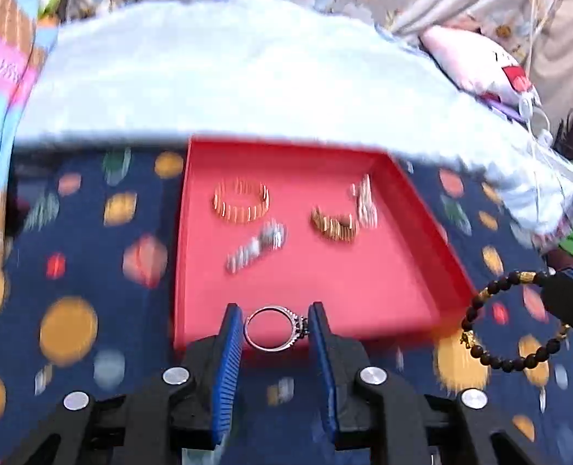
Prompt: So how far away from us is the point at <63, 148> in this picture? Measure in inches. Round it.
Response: ~14 inches

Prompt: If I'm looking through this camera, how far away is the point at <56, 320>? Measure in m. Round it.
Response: ~0.22 metres

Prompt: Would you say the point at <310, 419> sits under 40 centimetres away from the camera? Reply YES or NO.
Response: YES

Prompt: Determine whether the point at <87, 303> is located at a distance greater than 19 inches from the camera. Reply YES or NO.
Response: NO

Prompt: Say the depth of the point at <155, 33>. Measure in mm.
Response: ~660 millimetres

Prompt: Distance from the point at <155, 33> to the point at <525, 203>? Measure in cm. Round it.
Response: ~90 centimetres

